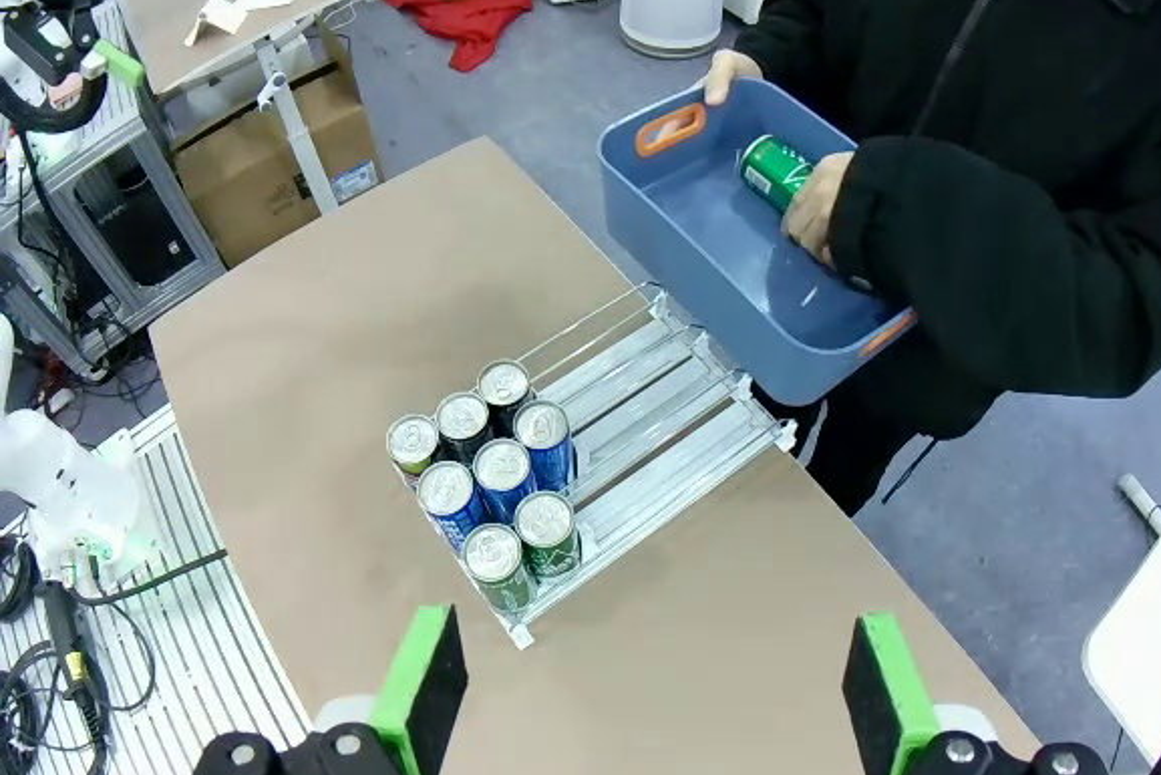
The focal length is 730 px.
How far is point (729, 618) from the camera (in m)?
0.719
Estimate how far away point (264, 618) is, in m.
0.703
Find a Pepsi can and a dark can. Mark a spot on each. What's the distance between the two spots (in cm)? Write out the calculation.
Pepsi can: pixel (504, 468), depth ≈ 63.8 cm
Dark can: pixel (449, 498), depth ≈ 62.2 cm
Difference across the image ≈ 5.3 cm
Depth difference = 63.8 − 62.2 = 1.6 cm
Straight-line distance = √(difference across the image² + depth difference²) = √(5.3² + 1.6²) = 5.5 cm
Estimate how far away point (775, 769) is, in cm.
64.9
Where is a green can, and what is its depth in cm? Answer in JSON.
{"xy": [775, 172], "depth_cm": 64.7}
